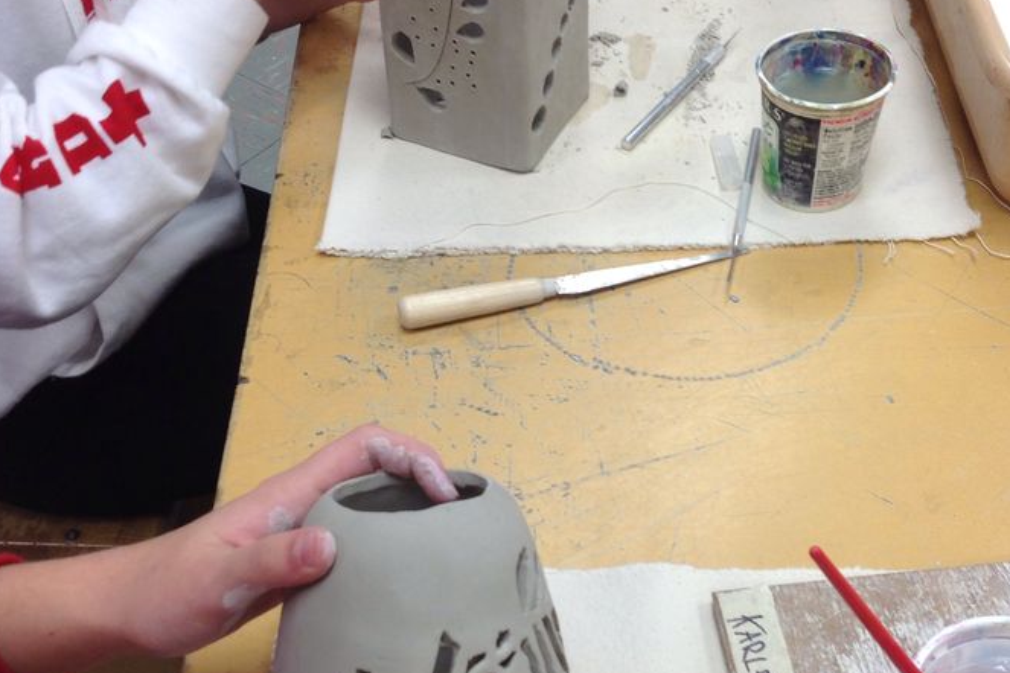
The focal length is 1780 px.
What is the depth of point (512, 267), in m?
1.025
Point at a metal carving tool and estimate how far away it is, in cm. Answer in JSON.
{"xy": [532, 291], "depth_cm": 100.0}
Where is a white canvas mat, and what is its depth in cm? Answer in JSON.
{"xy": [648, 51], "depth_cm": 114.9}
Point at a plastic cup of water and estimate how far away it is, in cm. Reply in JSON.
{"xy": [820, 114], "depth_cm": 98.8}
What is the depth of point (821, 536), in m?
0.899
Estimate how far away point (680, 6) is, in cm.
118.1
